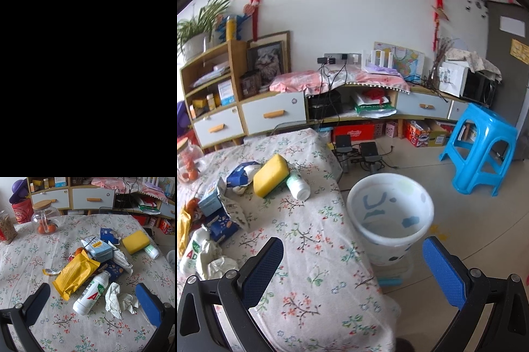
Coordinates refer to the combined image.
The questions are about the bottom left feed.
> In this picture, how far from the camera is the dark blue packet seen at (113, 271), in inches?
10.4 in.
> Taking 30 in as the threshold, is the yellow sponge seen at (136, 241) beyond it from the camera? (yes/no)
No.
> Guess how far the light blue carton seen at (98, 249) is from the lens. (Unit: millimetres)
262 mm.
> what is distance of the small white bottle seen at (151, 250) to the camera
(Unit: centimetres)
30.2 cm.
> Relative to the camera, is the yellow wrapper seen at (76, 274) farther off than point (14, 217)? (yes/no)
No.
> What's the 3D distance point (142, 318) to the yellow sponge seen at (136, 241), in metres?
0.243 m.
